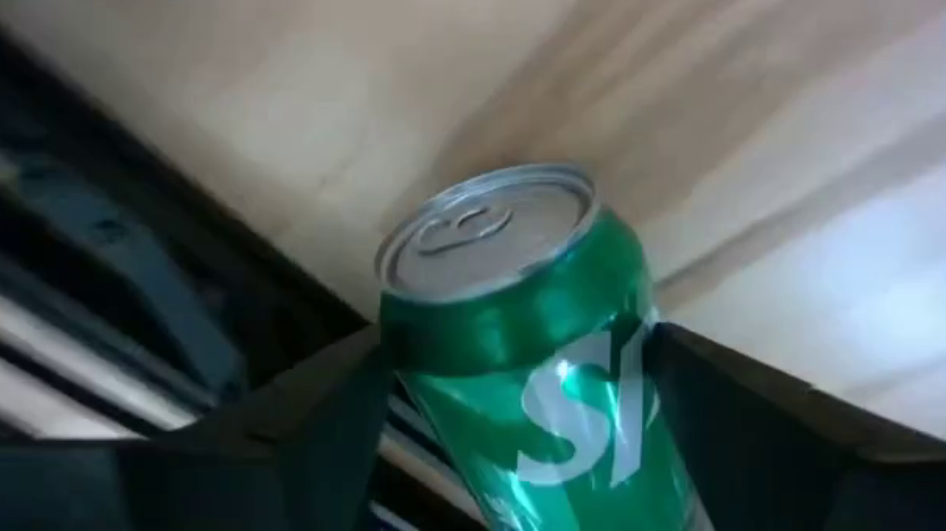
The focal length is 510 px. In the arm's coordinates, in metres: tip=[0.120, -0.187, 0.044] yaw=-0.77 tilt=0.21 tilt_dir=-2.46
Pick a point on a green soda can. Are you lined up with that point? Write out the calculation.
Green soda can: at (518, 307)
Spot straight below the gripper: (518, 343)
Offset right in the picture: about -0.001 m
Offset up in the picture: about 0.017 m
Picture right, in the arm's axes = (cos(yaw), sin(yaw)) = (cos(-0.77), sin(-0.77)) = (0.718, -0.696)
Picture up, in the arm's axes = (-sin(yaw), cos(yaw)) = (0.696, 0.718)
Move = offset right * picture right + offset up * picture up = -0.001 * (0.718, -0.696) + 0.017 * (0.696, 0.718) = (0.011, 0.013) m
New position = tip + move = (0.120, -0.187) + (0.011, 0.013) = (0.131, -0.174) m
Distance to move = sqrt(0.011^2 + 0.013^2) = 0.017 m
Lined up (within 0.02 m)? 0.017 < 0.02, so yes
